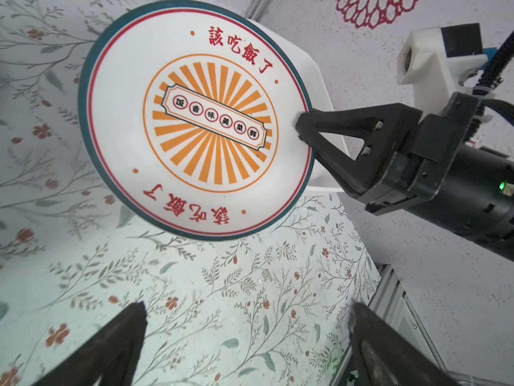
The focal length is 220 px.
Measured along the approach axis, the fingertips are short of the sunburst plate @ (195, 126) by 104 millimeters.
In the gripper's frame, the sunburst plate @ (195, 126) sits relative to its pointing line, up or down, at 55 millimeters up.
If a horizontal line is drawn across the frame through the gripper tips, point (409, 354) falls below it.
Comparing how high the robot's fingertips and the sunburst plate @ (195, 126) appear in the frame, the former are lower.
